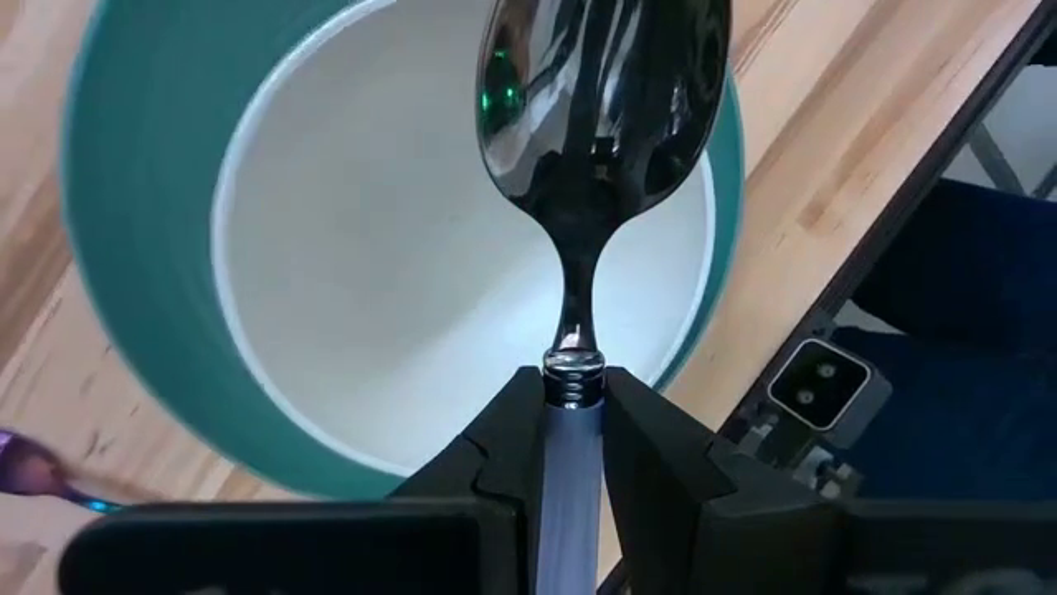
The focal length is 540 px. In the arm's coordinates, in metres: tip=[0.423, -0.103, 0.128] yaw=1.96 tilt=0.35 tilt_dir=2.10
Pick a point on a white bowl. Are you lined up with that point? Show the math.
White bowl: pixel (387, 271)
Going straight down, the gripper lands at: (453, 261)
Offset right in the image: about -0.028 m
Offset up in the image: about -0.004 m
Image right, in the arm's axes = (cos(yaw), sin(yaw)) = (cos(1.96), sin(1.96)) = (-0.379, 0.925)
Image up, in the arm's axes = (-sin(yaw), cos(yaw)) = (-0.925, -0.379)
Move = offset right * image right + offset up * image up = -0.028 * (-0.379, 0.925) + (-0.004) * (-0.925, -0.379) = (0.014, -0.024) m
Target = tip + move = (0.423, -0.103) + (0.014, -0.024) = (0.437, -0.127) m
Length of the move = sqrt(0.014^2 + (-0.024)^2) = 0.028 m
Lined up (within 0.02 m)? 0.028 >= 0.02, so no
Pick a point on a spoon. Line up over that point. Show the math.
Spoon: pixel (600, 68)
Going straight down, the gripper lands at: (453, 261)
Offset right in the image: about 0.001 m
Offset up in the image: about 0.061 m
Image right, in the arm's axes = (cos(yaw), sin(yaw)) = (cos(1.96), sin(1.96)) = (-0.379, 0.925)
Image up, in the arm's axes = (-sin(yaw), cos(yaw)) = (-0.925, -0.379)
Move = offset right * image right + offset up * image up = 0.001 * (-0.379, 0.925) + 0.061 * (-0.925, -0.379) = (-0.057, -0.022) m
Target = tip + move = (0.423, -0.103) + (-0.057, -0.022) = (0.366, -0.125) m
Length of the move = sqrt((-0.057)^2 + (-0.022)^2) = 0.061 m
Lined up before moving (within 0.02 m)? 0.061 >= 0.02, so no
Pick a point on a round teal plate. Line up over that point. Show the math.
Round teal plate: pixel (177, 60)
Going straight down, the gripper lands at: (453, 261)
Offset right in the image: about -0.088 m
Offset up in the image: about 0.075 m
Image right, in the arm's axes = (cos(yaw), sin(yaw)) = (cos(1.96), sin(1.96)) = (-0.379, 0.925)
Image up, in the arm's axes = (-sin(yaw), cos(yaw)) = (-0.925, -0.379)
Move = offset right * image right + offset up * image up = -0.088 * (-0.379, 0.925) + 0.075 * (-0.925, -0.379) = (-0.036, -0.110) m
Target = tip + move = (0.423, -0.103) + (-0.036, -0.110) = (0.387, -0.213) m
Length of the move = sqrt((-0.036)^2 + (-0.110)^2) = 0.116 m
Lined up before moving (within 0.02 m)? 0.116 >= 0.02, so no
